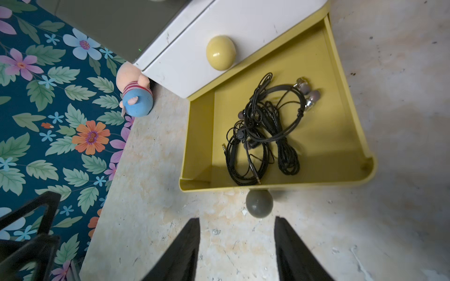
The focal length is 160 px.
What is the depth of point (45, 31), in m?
0.44
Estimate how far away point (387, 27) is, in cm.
17.0
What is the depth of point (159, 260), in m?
0.06
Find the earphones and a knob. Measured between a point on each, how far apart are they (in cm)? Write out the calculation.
Earphones: at (263, 131), depth ≈ 21.7 cm
Knob: at (259, 203), depth ≈ 15.5 cm
Difference in the image plane ≈ 7.0 cm
Depth difference = 21.7 - 15.5 = 6.2 cm
Straight-line distance = sqrt(difference in the image plane^2 + depth difference^2) = sqrt(7.0^2 + 6.2^2) = 9.4 cm
